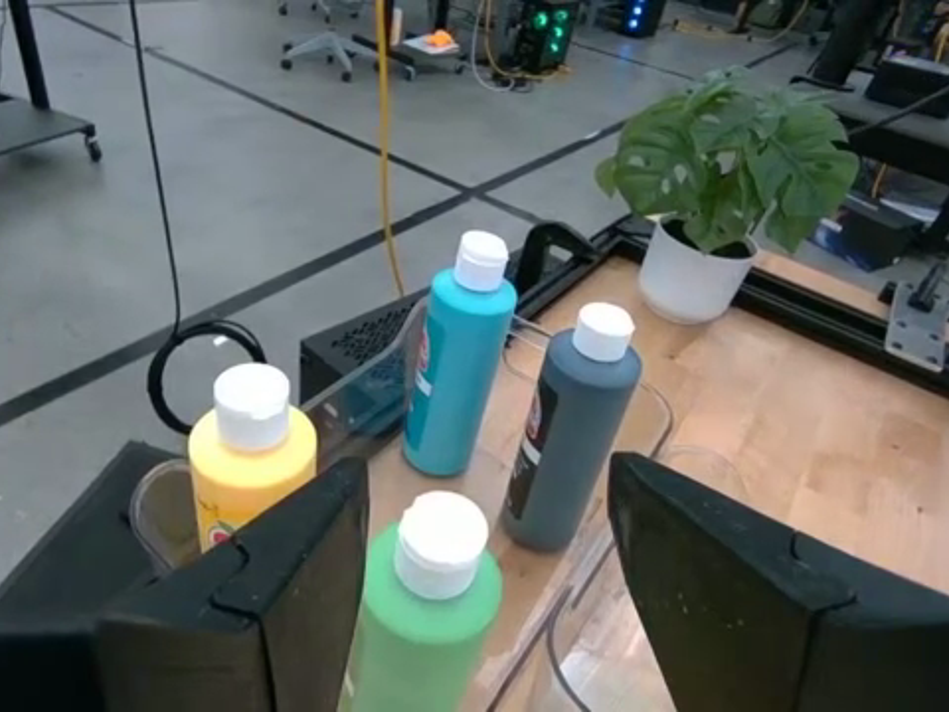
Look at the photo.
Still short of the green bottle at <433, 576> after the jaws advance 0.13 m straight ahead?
no
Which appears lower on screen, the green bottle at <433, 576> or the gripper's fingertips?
the green bottle at <433, 576>
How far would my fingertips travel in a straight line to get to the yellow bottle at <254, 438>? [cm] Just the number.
14.3
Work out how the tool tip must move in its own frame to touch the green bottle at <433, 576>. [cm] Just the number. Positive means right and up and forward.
[-0.7, -7.2, 6.3]
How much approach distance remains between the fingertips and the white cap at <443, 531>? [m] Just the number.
0.069
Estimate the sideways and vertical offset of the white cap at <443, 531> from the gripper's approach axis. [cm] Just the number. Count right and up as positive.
[-0.4, -5.9]
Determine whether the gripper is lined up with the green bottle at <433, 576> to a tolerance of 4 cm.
no
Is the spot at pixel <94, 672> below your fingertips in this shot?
yes
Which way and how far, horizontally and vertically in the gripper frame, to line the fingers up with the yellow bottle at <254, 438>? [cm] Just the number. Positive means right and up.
[-7.2, -5.0]
